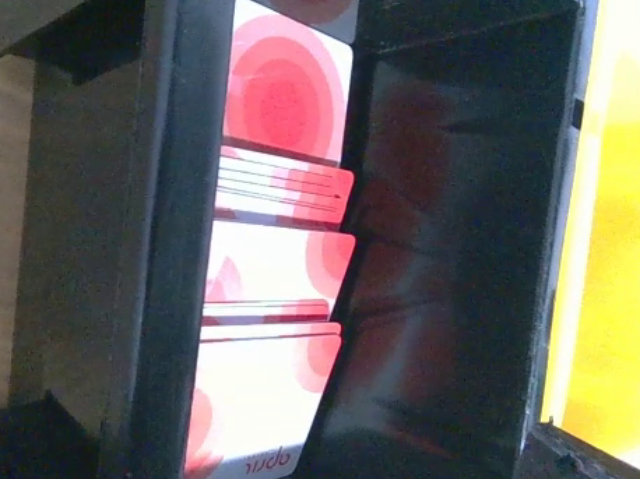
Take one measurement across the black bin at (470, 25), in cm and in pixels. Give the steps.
True size ≈ 12.3 cm
Opposite edges: (23, 244), (556, 273)
Size in the image = √((556 - 23)² + (273 - 244)²) = 534 px
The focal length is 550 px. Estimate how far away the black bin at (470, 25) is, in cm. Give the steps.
Depth = focal length · true size / size in the image = 550 · 12.3 / 534 = 12.7 cm
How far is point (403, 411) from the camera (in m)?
0.15
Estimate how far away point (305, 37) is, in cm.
14.6
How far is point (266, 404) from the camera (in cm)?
15.2
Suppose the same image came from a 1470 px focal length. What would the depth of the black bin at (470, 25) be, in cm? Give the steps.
Depth = focal length · true size / size in the image = 1470 · 12.3 / 534 = 33.9 cm
